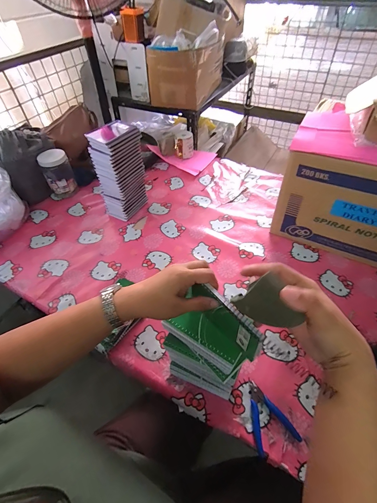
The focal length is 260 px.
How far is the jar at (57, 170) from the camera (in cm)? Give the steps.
Edge pixels: (47, 150), (69, 196)
True size ≈ 19.7 cm
Size in the image = sqrt((69 - 47)^2 + (196 - 150)^2) = 51 px
Depth = focal length * true size / size in the image = 260 * 19.7 / 51 = 100.4 cm
